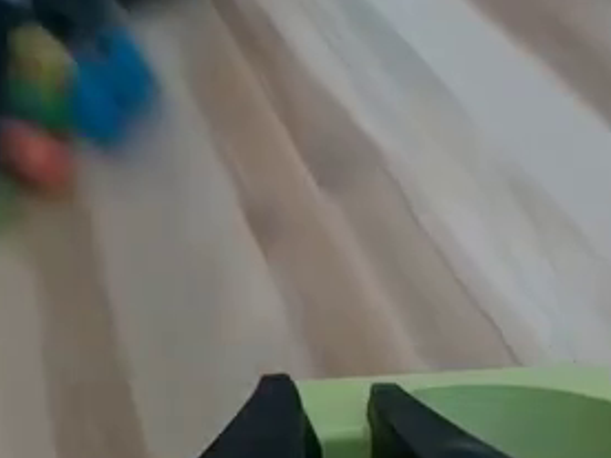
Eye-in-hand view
The direct distance between the yellow-green block at pixel (570, 439) and the point at (315, 352) works out to 22 centimeters.
Between the yellow-green block at pixel (570, 439) and the point at (412, 118), the lens is nearest to the yellow-green block at pixel (570, 439).
Between the point at (60, 109) and the point at (514, 198), the greater distance from the camera belongs to the point at (60, 109).
Out of the point at (198, 441) and the point at (107, 319), closest to the camera is the point at (198, 441).
The estimated distance from the point at (384, 173) to the point at (412, 118) is 4 centimeters.
The distance between the lens and the point at (384, 173) is 38 centimeters.
